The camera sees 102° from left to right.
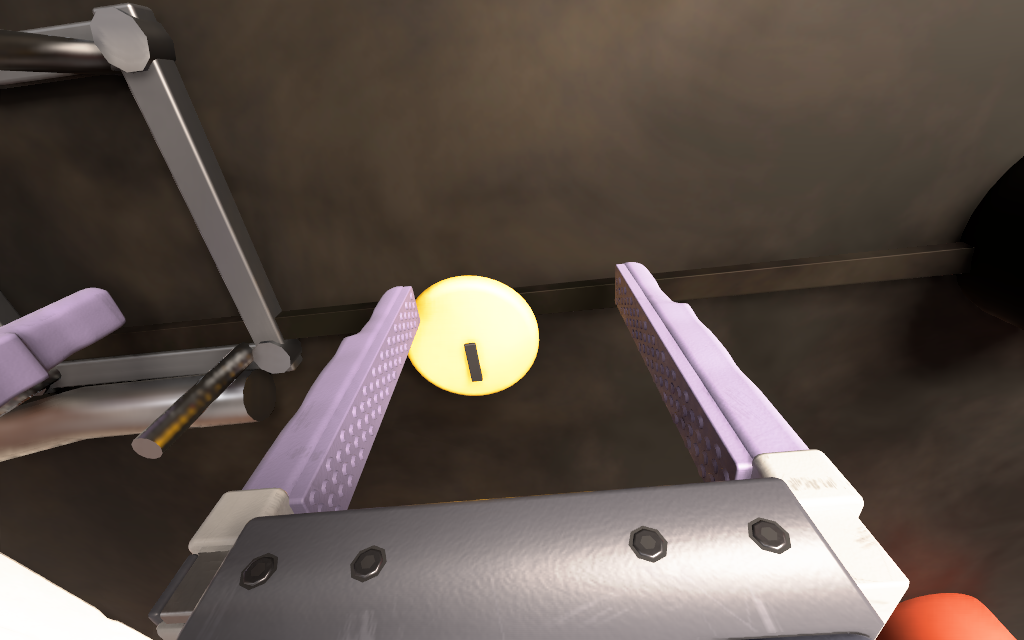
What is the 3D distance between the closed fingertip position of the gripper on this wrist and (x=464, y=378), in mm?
48

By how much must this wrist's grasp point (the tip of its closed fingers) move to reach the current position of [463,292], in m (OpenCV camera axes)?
(-0.021, 0.000, 0.000)

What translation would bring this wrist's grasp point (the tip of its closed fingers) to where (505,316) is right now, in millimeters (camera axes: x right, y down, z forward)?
(-4, 9, 5)

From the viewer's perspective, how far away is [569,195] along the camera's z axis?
0.170 metres

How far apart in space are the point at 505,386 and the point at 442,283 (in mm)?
57

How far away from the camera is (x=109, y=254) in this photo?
7.22 inches

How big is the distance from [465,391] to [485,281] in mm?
55

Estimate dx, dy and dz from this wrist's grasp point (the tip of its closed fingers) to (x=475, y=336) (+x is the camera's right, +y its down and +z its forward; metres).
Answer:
(-0.017, 0.018, 0.010)

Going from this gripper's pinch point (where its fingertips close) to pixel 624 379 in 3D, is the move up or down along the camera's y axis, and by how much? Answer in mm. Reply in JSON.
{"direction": "down", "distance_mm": 42}

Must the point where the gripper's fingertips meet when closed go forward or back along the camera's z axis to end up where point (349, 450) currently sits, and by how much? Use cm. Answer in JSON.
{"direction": "back", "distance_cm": 7.0}

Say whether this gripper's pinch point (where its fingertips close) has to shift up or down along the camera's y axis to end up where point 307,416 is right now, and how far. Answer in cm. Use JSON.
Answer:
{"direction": "down", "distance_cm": 3.4}

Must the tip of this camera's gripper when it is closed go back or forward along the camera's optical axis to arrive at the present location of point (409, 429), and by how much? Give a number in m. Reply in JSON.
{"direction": "forward", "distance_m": 0.065}

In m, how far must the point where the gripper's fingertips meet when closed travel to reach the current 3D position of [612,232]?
0.051

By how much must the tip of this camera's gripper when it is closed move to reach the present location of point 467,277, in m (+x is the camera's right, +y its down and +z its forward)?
(-0.019, -0.007, 0.002)

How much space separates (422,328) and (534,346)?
1.92 inches

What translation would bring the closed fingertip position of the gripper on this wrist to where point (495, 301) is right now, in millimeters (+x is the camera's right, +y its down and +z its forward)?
(-8, 3, 2)

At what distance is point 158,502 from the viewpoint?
26.4 cm

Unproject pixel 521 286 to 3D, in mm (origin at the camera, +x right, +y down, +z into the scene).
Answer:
(4, -15, 190)

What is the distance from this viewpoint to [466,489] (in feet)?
0.844

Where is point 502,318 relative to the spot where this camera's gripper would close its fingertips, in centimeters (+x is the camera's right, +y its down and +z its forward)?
(-0.5, 1.0, 0.5)
